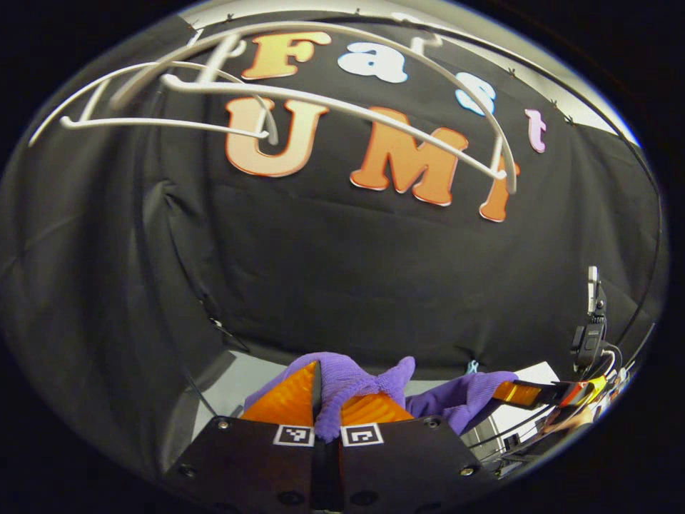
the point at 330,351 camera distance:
104.8 centimetres
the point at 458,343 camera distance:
104.3 centimetres
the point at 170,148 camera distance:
55.0 centimetres
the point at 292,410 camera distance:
7.8 centimetres
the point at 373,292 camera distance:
86.5 centimetres
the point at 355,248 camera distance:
77.6 centimetres
